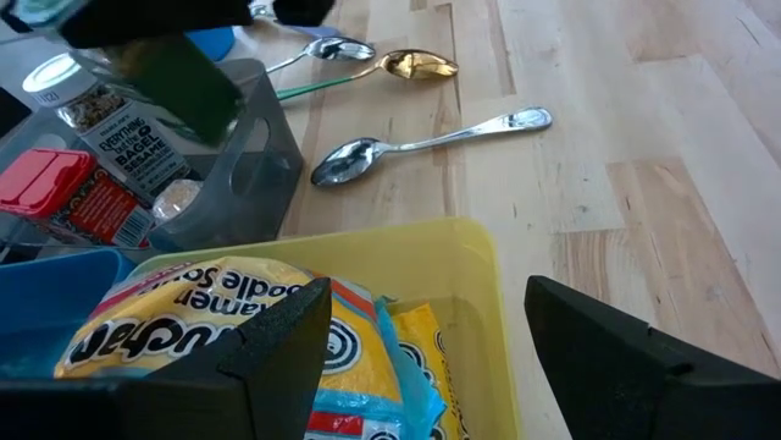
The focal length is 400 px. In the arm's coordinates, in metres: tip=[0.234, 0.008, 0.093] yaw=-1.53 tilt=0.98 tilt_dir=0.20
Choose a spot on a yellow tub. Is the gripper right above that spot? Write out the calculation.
Yellow tub: at (464, 262)
Spot straight below the gripper: (465, 382)
Error right in the image ~ 0.007 m
Error up in the image ~ 0.049 m
Image right, in the arm's axes = (cos(yaw), sin(yaw)) = (cos(-1.53), sin(-1.53)) = (0.041, -0.999)
Image up, in the arm's axes = (-sin(yaw), cos(yaw)) = (0.999, 0.041)
Move = error right * image right + error up * image up = 0.007 * (0.041, -0.999) + 0.049 * (0.999, 0.041) = (0.049, -0.005) m
Target = tip + move = (0.234, 0.008) + (0.049, -0.005) = (0.283, 0.003) m
Length of the move = sqrt(0.049**2 + (-0.005)**2) = 0.049 m
Lined up (within 0.02 m)? 0.049 >= 0.02, so no
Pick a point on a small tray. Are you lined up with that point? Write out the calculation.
Small tray: at (250, 172)
Spot straight below the gripper: (465, 382)
Error right in the image ~ -0.119 m
Error up in the image ~ 0.123 m
Image right, in the arm's axes = (cos(yaw), sin(yaw)) = (cos(-1.53), sin(-1.53)) = (0.041, -0.999)
Image up, in the arm's axes = (-sin(yaw), cos(yaw)) = (0.999, 0.041)
Move = error right * image right + error up * image up = -0.119 * (0.041, -0.999) + 0.123 * (0.999, 0.041) = (0.118, 0.124) m
Target = tip + move = (0.234, 0.008) + (0.118, 0.124) = (0.352, 0.132) m
Length of the move = sqrt(0.118**2 + 0.124**2) = 0.171 m
Lined up (within 0.02 m)? 0.171 >= 0.02, so no
